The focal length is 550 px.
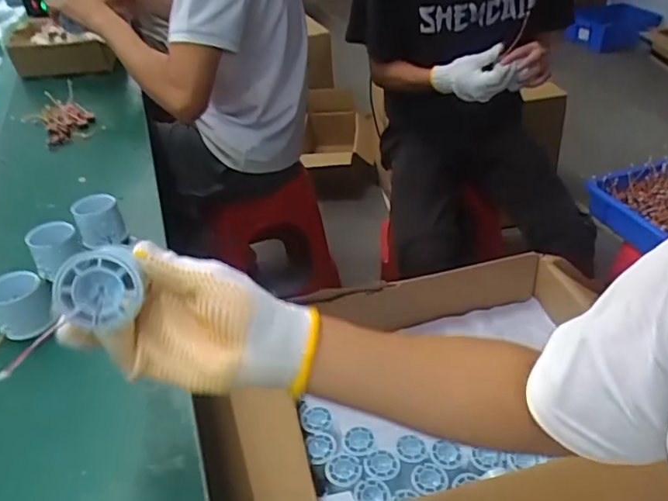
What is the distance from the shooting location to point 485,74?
41.44 inches

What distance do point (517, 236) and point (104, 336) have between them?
1.811m

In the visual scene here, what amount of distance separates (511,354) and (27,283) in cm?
51.7

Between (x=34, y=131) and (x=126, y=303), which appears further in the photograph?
(x=34, y=131)

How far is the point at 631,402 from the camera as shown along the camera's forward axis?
321 mm

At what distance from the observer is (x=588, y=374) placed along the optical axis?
13.93 inches

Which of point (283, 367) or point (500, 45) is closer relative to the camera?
point (283, 367)

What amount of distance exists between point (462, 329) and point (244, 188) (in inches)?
24.92

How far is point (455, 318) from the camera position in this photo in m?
1.187

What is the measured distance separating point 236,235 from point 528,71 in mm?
909

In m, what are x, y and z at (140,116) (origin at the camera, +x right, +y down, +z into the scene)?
(-0.392, -0.272, 1.154)

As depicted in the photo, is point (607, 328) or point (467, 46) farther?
point (467, 46)

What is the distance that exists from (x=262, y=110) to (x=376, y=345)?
2.990ft

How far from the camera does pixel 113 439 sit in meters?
0.500

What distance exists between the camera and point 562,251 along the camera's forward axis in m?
1.138

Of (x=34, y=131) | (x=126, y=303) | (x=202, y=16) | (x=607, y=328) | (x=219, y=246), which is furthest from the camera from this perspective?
(x=219, y=246)

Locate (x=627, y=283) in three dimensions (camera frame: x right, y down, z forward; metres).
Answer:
(0.180, 0.020, 0.324)

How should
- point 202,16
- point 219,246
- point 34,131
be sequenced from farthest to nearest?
point 219,246 > point 34,131 > point 202,16

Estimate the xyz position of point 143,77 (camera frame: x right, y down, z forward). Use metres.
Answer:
(-0.348, -0.316, 1.038)

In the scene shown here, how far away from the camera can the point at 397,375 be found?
1.464ft

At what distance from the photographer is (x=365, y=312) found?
112.5 centimetres

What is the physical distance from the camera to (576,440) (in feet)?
1.235
